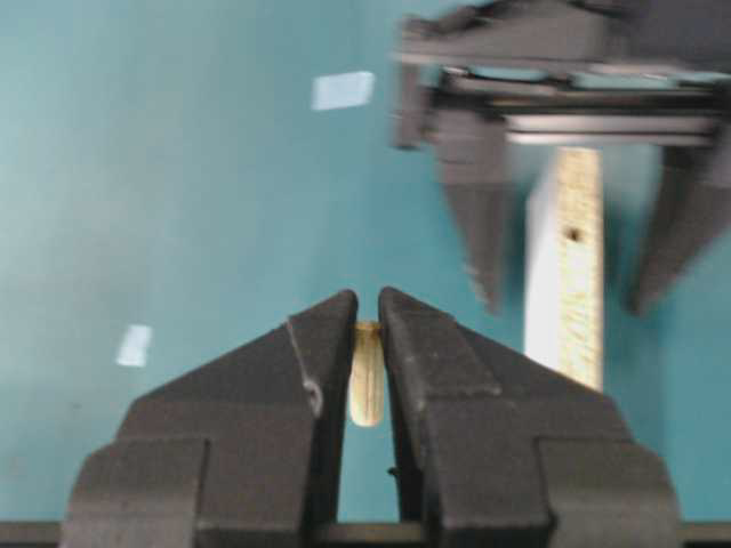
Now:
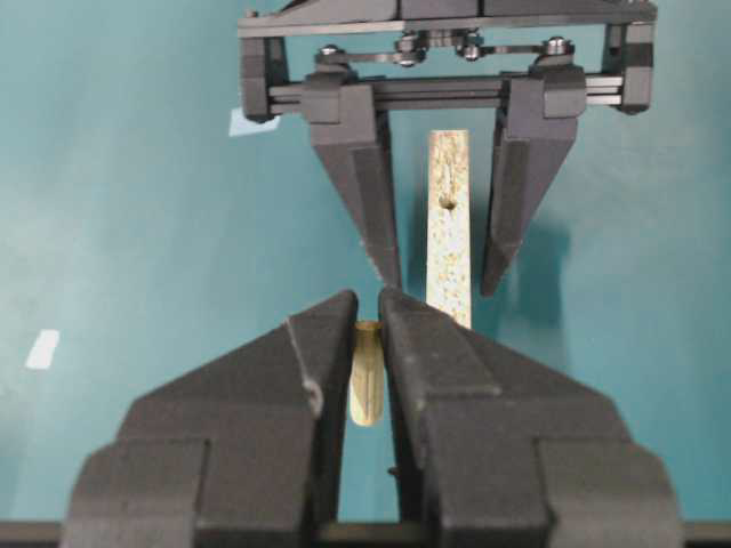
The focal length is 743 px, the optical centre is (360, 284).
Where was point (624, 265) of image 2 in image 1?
[725, 286]
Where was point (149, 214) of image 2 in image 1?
[232, 198]
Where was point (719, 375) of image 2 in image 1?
out of view
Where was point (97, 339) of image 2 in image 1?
[189, 337]
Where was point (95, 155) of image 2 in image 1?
[166, 125]
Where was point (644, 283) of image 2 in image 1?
out of view
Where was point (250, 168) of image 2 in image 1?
[338, 151]
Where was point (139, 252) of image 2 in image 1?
[226, 242]
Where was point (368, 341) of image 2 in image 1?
moved
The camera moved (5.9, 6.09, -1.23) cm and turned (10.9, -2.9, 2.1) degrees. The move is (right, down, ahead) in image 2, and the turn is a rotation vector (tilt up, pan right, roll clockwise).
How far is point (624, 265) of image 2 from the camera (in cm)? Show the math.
Match in image 1: (725, 286)
Lens distortion: small
With the camera's turn undone = (725, 286) rotated by (-10.9, 2.9, -2.1) degrees = (782, 416)
Shift in x = 782 − 624 = 158 px
Pixels from centre = 782 − 360 = 422 px
Depth = (focal length × move right − pixels from centre × move ahead) ÷ shift = (743 × 5.9 − 422 × (-1.23)) ÷ 158 = (4383.7 − (-519.06)) ÷ 158 = 4902.76 ÷ 158 = 31.0 cm
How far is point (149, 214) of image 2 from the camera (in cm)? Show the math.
Match in image 1: (232, 198)
Lens distortion: small
With the camera's turn undone = (232, 198) rotated by (-10.9, 2.9, -2.1) degrees = (270, 344)
Shift in y = 344 − 214 = 130 px
Pixels from centre = 344 − 284 = 60 px
Depth = (focal length × move down − pixels from centre × move ahead) ÷ shift = (743 × 6.09 − 60 × (-1.23)) ÷ 130 = (4524.87 − (-73.8)) ÷ 130 = 4598.67 ÷ 130 = 35.4 cm
